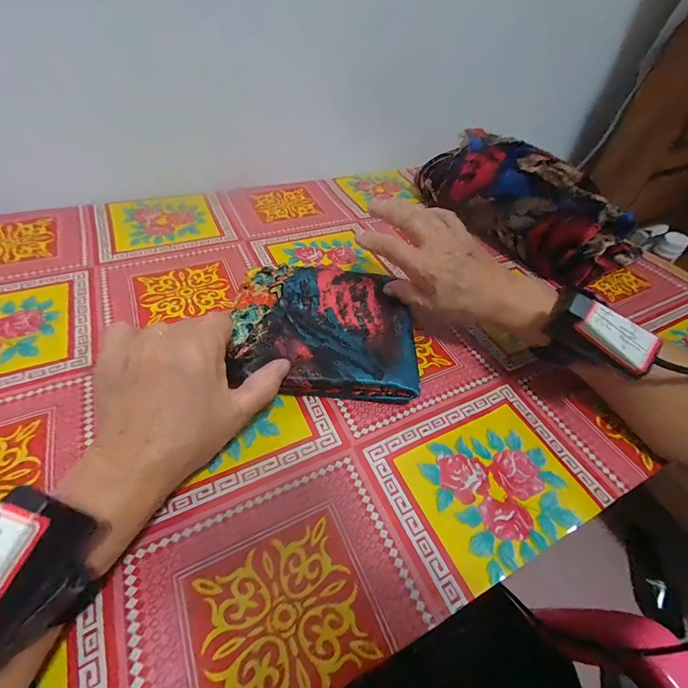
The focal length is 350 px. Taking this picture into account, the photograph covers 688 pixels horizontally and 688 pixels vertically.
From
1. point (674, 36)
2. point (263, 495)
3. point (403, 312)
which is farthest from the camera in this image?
point (674, 36)

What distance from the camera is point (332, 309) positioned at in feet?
1.10

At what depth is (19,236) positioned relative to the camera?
0.40 metres

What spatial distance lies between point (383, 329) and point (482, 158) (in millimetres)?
311

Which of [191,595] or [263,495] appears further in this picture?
[263,495]

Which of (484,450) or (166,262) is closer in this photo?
(484,450)

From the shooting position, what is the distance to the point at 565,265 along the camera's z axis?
0.40 m

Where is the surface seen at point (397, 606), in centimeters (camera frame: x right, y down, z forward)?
(3.2, 15.4, 20.3)

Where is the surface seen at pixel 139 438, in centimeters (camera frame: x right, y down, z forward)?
(-11.9, 5.5, 20.8)

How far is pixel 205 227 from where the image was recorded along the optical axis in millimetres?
450

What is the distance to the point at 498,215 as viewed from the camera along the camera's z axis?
1.422ft

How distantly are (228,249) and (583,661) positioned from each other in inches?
24.99

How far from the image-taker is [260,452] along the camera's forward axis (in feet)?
0.85

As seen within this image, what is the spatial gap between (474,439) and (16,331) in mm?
404

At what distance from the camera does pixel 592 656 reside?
1.272 feet

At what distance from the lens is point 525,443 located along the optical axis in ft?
0.89

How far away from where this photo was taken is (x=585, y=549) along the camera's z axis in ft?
2.73

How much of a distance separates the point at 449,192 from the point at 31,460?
50.9 cm

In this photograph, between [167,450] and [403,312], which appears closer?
[167,450]

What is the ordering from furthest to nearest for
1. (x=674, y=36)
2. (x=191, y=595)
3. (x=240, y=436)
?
1. (x=674, y=36)
2. (x=240, y=436)
3. (x=191, y=595)

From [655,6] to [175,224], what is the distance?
32.06 inches

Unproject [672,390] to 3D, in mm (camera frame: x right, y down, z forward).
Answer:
(236, 33, 245)

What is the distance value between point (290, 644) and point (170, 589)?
76 mm
